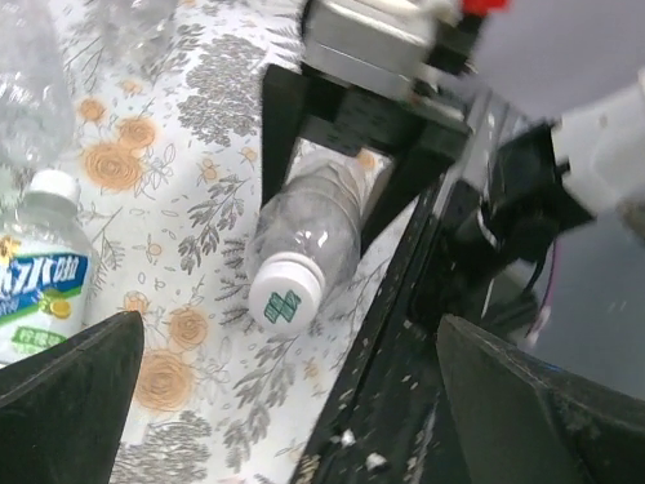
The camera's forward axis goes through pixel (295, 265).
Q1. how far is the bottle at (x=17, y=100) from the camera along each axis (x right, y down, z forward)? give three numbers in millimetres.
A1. (-167, -99, 301)

